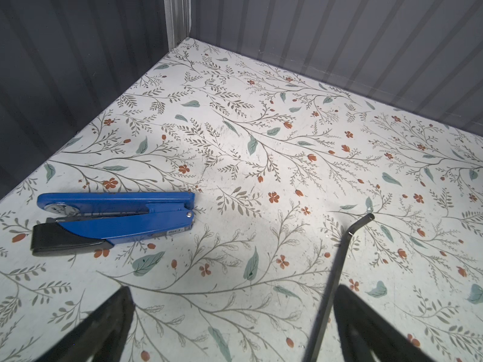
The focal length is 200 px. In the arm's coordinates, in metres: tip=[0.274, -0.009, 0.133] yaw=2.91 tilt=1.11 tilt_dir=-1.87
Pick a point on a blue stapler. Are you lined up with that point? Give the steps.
Blue stapler: pixel (100, 220)
Going straight down, the gripper lands at: (212, 322)
Offset right in the picture ≈ -0.116 m
Offset up in the picture ≈ 0.076 m
Picture right, in the arm's axes = (cos(yaw), sin(yaw)) = (cos(2.91), sin(2.91)) = (-0.973, 0.230)
Picture up, in the arm's axes = (-sin(yaw), cos(yaw)) = (-0.230, -0.973)
Move = offset right · picture right + offset up · picture up = -0.116 · (-0.973, 0.230) + 0.076 · (-0.230, -0.973) = (0.095, -0.101) m
New position = tip + move = (0.274, -0.009) + (0.095, -0.101) = (0.369, -0.110) m
Length of the move = √(0.095² + (-0.101)²) = 0.139 m
Lined up (within 0.02 m)? 0.139 ≥ 0.02, so no
